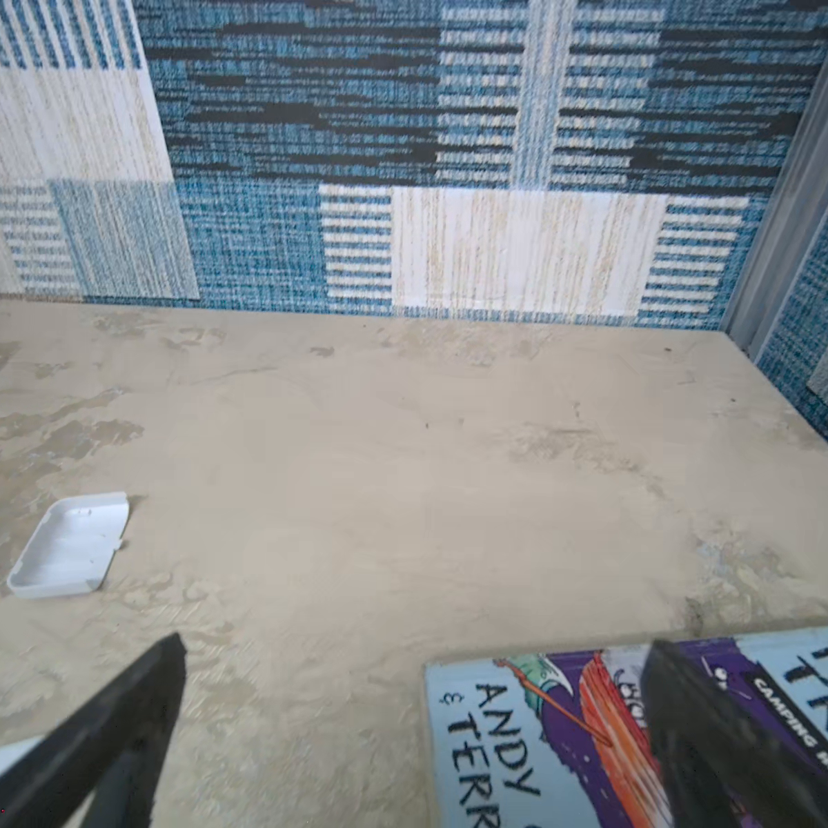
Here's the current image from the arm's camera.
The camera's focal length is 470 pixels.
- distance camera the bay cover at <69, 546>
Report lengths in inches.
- Around 9.5 in
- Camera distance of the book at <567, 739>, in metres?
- Around 0.160 m
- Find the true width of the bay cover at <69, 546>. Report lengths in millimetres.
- Around 45 mm
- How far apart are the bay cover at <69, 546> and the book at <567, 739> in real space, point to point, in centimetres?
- Around 24.7 cm
